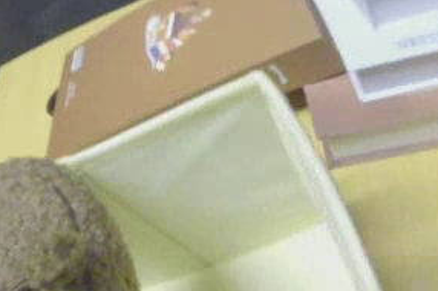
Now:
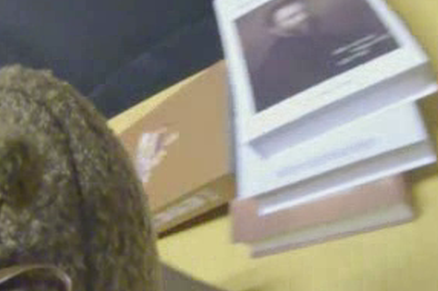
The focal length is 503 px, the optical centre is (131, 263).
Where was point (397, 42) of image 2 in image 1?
out of view
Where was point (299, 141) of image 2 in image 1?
[419, 11]
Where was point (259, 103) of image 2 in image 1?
out of view
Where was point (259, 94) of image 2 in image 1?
out of view
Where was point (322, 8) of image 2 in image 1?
out of view
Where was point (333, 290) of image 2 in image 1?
out of view
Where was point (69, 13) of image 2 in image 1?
out of view
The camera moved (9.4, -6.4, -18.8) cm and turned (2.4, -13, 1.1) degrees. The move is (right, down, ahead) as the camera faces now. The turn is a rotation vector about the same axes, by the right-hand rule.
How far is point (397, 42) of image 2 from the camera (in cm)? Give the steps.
In image 1: out of view, so can't triangulate
Estimated depth ≈ 31.6 cm
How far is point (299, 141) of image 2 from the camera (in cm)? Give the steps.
In image 1: (419, 11)
Lens distortion: too large to triangulate
Estimated depth ≈ 39.7 cm
